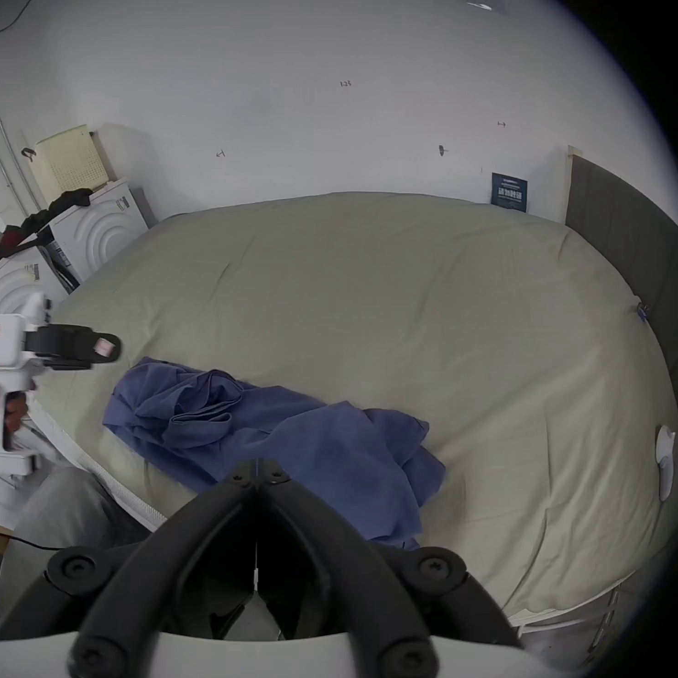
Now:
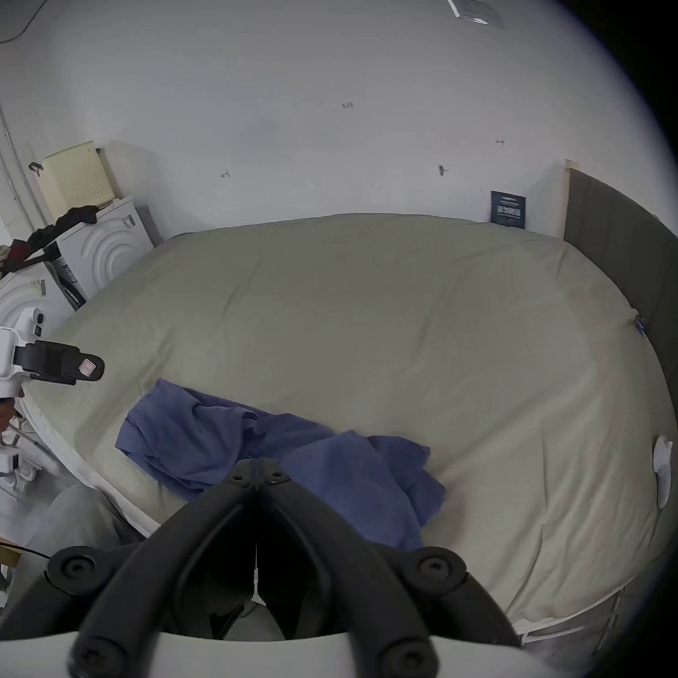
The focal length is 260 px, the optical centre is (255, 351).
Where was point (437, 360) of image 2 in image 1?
[435, 334]
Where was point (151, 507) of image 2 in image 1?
[138, 486]
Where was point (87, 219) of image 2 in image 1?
[80, 202]
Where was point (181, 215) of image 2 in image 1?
[175, 196]
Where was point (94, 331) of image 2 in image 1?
[87, 312]
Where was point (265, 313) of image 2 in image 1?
[257, 287]
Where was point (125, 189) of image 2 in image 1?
[119, 171]
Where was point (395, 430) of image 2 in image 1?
[391, 405]
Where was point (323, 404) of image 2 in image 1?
[316, 377]
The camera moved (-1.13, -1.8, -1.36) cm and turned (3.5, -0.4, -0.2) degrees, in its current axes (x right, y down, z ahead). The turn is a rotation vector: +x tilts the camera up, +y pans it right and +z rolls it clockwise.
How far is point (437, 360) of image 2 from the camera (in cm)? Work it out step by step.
Same point in image 1: (435, 334)
Lens distortion: too large to triangulate
Depth by eye ≈ 33.4 cm
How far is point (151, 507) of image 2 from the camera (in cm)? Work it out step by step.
Same point in image 1: (138, 486)
Lens distortion: too large to triangulate
Depth by eye ≈ 30.7 cm
